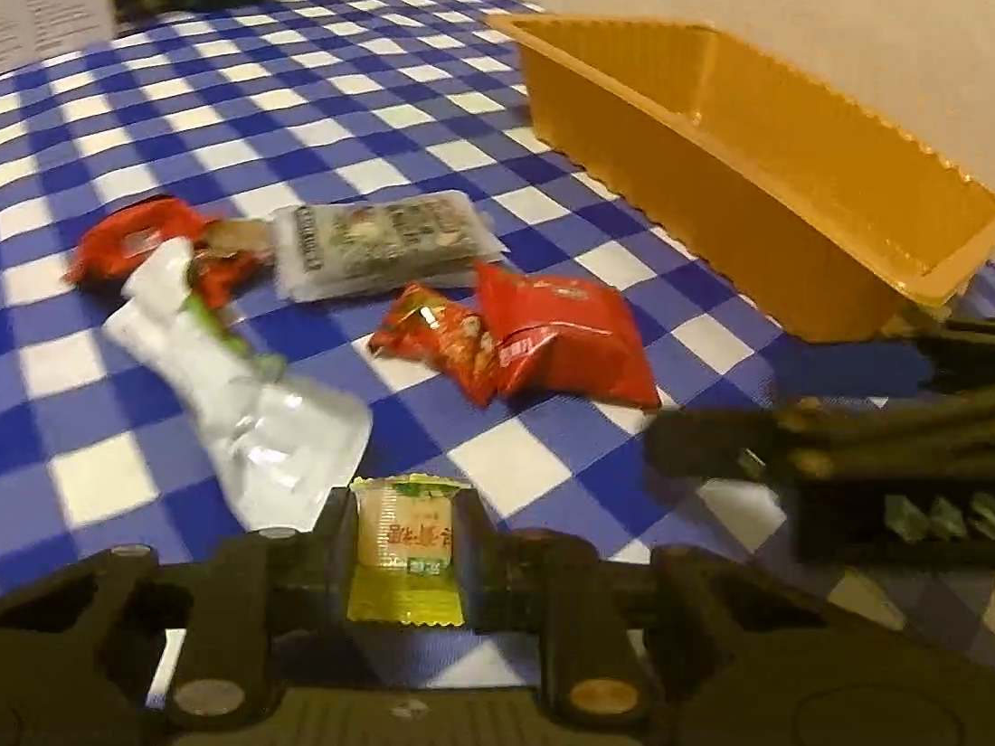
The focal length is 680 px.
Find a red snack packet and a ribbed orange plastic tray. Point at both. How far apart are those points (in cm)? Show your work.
Red snack packet: at (563, 333), depth ≈ 20.5 cm
Ribbed orange plastic tray: at (855, 190), depth ≈ 34.5 cm
Difference across the image ≈ 24.8 cm
Depth difference = 34.5 - 20.5 = 14.0 cm
Straight-line distance = sqrt(difference across the image^2 + depth difference^2) = sqrt(24.8^2 + 14.0^2) = 28.5 cm
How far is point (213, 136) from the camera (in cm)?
34.5
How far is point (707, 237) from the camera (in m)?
0.275
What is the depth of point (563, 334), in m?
0.205
